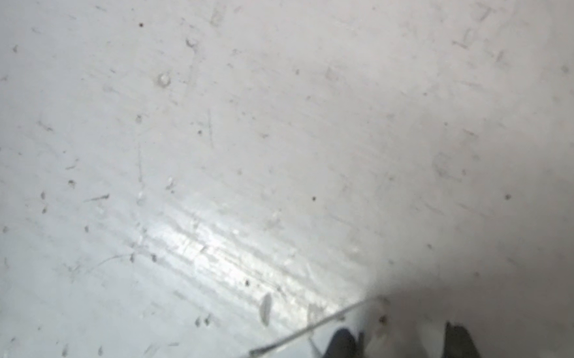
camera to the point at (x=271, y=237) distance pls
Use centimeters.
Around 11.3 centimeters.
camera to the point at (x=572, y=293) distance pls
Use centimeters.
Around 8.6 centimeters.
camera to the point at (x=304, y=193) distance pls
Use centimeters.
Around 10.8 centimeters.
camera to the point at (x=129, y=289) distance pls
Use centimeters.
Around 13.2 centimeters.
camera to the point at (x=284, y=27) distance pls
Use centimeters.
Around 10.5 centimeters.
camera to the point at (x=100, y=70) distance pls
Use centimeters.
Around 12.7 centimeters.
